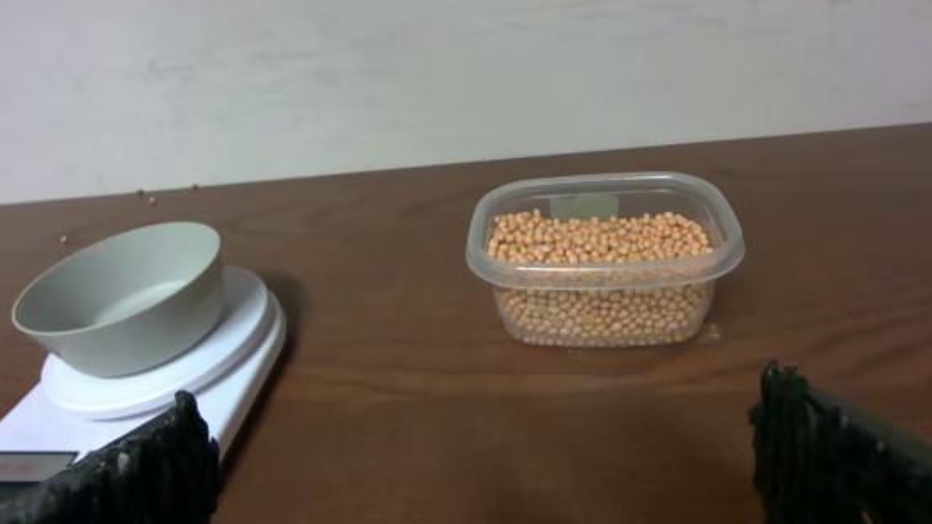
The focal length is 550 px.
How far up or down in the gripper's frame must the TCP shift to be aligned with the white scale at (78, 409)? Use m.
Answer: down by 0.144
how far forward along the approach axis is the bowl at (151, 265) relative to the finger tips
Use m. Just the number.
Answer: 0.274
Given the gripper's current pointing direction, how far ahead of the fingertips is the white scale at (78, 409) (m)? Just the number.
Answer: 0.169
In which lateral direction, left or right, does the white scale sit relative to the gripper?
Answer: left
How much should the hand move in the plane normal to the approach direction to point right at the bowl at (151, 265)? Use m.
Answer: left by 0.227, then down by 0.105
